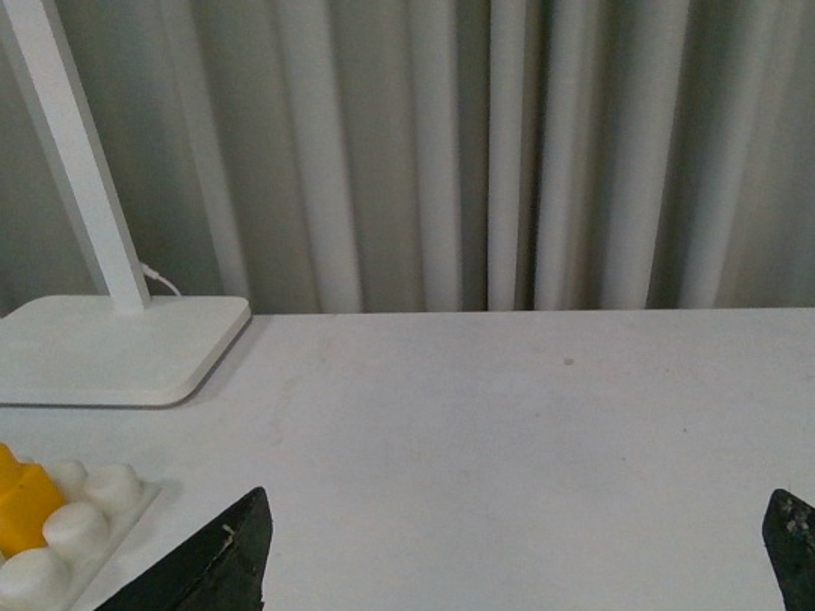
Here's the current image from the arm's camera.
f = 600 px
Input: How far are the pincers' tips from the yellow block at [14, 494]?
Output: About 30.4 cm.
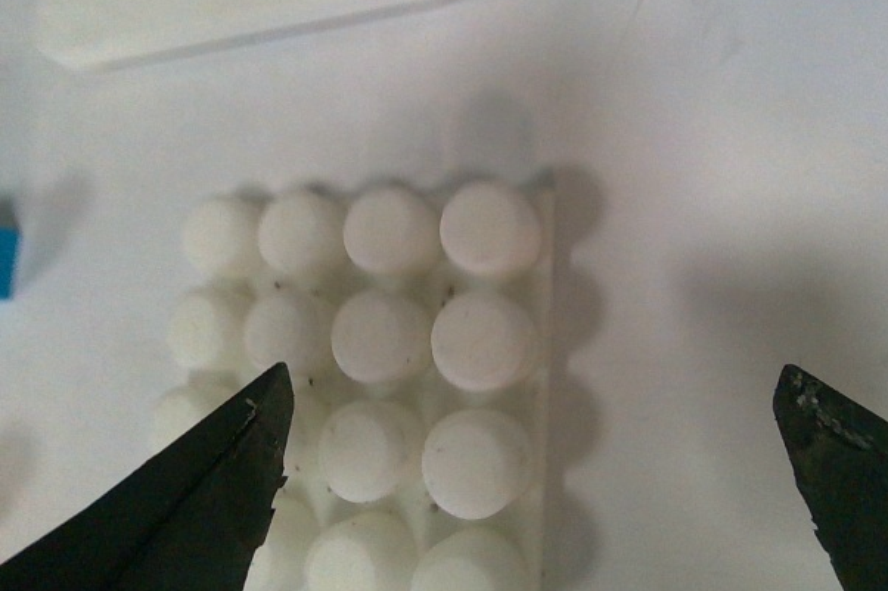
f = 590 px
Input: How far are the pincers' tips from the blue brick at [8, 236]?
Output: About 26.7 cm.
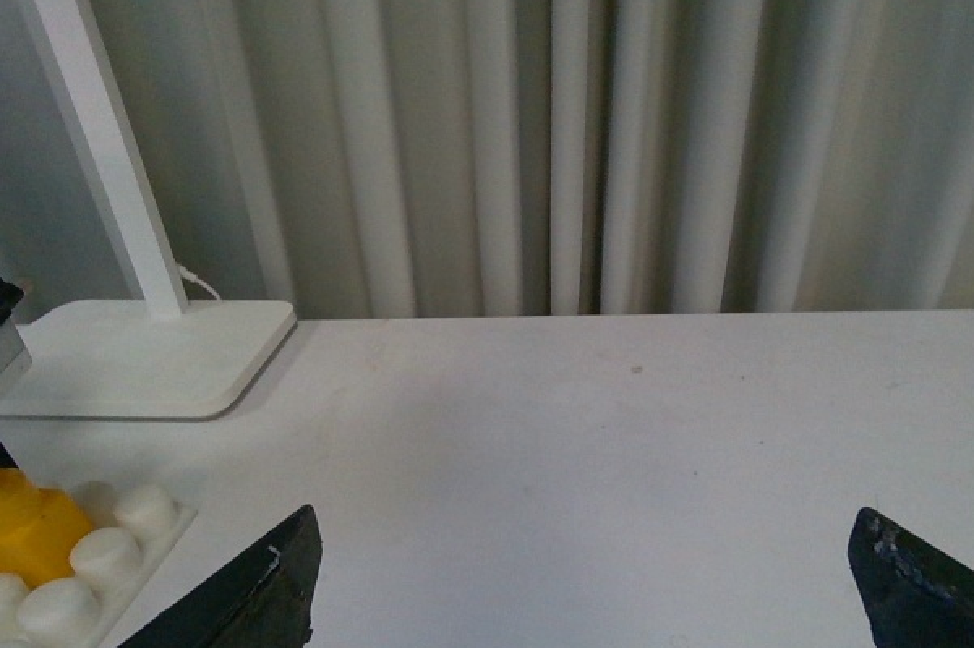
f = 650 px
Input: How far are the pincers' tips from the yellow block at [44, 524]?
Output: About 30.4 cm.
